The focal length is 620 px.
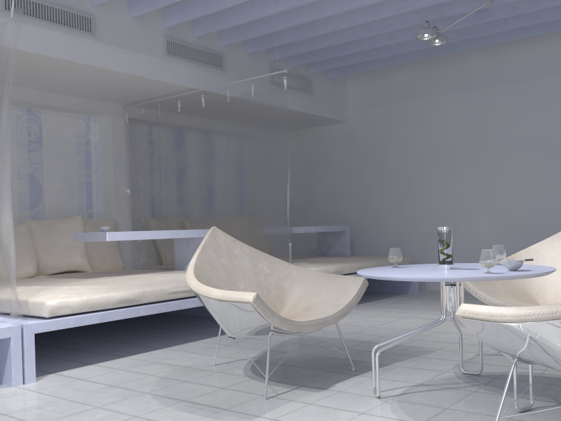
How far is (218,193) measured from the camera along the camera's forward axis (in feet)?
17.4

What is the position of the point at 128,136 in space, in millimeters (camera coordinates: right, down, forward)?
(-1483, -719, 6069)

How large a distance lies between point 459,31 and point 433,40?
0.78 meters

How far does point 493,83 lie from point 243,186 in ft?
9.99

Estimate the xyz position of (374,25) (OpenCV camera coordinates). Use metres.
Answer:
(0.85, -1.66, 5.58)

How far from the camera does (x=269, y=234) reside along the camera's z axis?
4.94m

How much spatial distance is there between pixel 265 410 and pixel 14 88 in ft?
13.0

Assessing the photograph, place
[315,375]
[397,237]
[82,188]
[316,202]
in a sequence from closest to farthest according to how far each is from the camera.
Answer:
1. [315,375]
2. [82,188]
3. [397,237]
4. [316,202]

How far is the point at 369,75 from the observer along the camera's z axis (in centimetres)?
733

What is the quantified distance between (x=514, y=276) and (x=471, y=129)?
180 inches

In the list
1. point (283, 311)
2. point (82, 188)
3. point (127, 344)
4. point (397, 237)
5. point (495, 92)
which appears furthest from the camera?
point (397, 237)

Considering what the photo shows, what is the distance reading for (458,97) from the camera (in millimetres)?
6650

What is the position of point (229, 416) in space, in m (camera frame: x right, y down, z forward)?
(-0.20, 0.81, 2.42)

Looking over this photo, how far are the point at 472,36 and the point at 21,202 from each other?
434cm

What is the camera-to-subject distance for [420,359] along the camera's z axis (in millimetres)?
3318

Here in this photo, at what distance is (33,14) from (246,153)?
183cm

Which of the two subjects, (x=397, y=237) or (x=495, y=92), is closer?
(x=495, y=92)

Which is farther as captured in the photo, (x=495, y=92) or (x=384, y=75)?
(x=384, y=75)

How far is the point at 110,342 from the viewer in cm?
420

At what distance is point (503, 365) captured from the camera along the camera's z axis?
3.10 meters

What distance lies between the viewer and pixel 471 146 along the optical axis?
655 cm

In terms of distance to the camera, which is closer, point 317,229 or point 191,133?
point 191,133

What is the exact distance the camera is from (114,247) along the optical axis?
577 cm
